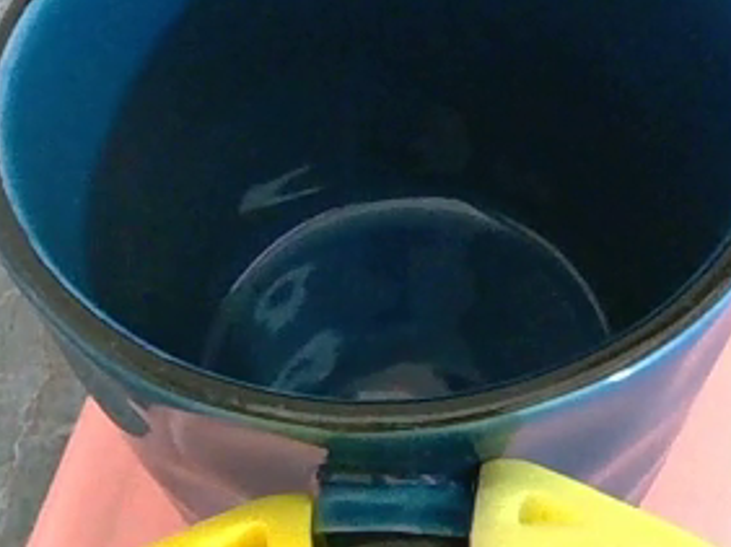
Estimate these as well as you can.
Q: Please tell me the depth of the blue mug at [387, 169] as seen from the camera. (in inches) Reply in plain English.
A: In camera coordinates, the blue mug at [387, 169] has a depth of 6.9 in.
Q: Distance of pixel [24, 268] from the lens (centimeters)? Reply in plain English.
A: From the viewpoint of this photo, pixel [24, 268] is 9.7 cm away.
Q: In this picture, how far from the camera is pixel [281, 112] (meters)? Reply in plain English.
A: Looking through the camera, pixel [281, 112] is about 0.162 m away.
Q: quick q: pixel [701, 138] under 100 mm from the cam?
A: No
